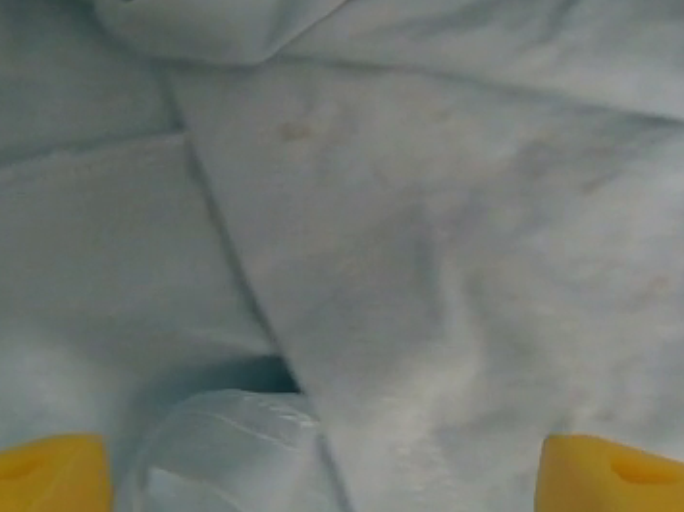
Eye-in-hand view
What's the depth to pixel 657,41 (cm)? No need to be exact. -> 17 cm.
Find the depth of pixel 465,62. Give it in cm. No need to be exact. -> 16 cm.
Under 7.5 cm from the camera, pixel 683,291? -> Nope.
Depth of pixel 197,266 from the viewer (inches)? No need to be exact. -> 6 in.
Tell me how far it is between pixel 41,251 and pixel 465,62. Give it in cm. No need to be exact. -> 10 cm.
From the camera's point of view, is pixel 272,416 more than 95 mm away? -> Yep.
